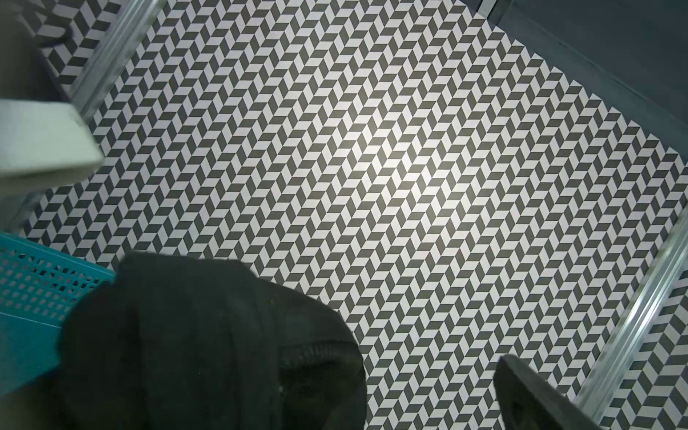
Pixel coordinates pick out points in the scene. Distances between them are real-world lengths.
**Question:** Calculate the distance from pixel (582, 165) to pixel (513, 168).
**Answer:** 14.3 centimeters.

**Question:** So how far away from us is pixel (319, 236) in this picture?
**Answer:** 51.0 centimeters.

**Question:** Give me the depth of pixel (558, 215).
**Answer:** 49.1 centimeters.

